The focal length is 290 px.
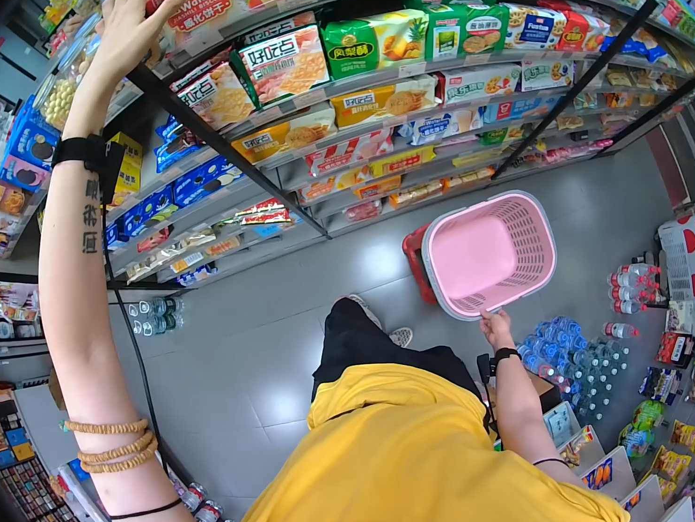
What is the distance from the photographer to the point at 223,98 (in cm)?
38.4

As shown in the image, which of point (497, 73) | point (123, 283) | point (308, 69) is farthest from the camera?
point (123, 283)

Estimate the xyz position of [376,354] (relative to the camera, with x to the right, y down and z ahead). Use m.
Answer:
(0.061, 0.204, 0.605)

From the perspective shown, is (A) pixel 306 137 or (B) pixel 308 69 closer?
(B) pixel 308 69

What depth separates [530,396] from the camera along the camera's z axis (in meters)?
0.42

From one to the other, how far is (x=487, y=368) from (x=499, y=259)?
54.3cm

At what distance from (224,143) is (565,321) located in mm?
1790

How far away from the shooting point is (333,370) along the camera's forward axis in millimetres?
616

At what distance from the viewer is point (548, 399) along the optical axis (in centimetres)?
99.3

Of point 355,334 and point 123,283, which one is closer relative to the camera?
point 355,334

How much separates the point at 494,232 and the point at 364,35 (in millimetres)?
863

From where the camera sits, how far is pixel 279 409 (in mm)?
1511

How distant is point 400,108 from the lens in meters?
0.56

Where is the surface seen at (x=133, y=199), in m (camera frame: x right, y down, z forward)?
(-0.485, -0.132, 0.502)

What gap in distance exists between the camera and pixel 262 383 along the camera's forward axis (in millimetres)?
1501

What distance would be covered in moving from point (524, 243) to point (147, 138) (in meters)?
1.18

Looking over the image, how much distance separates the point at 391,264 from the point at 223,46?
1446mm

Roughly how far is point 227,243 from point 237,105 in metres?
0.85

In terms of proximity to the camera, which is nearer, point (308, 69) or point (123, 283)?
point (308, 69)

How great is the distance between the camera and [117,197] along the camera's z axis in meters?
0.46

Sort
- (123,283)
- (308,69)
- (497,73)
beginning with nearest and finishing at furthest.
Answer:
(308,69) < (497,73) < (123,283)

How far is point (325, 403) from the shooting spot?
1.735 ft

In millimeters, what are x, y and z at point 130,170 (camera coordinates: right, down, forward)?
(-475, -188, 470)
